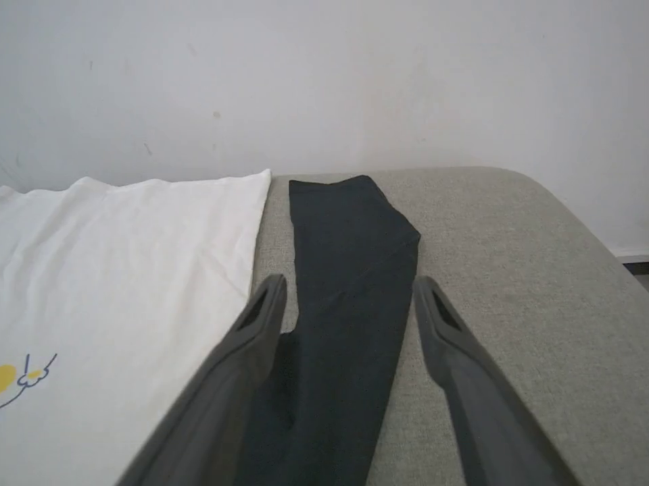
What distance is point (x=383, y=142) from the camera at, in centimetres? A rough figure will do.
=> 53 cm
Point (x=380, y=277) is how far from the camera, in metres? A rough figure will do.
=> 0.26 m
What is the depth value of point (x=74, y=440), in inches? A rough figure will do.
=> 7 in
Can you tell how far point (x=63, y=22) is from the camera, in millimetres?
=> 426 mm
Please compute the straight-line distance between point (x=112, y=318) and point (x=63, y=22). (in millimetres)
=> 417 mm
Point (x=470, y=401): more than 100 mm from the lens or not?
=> no
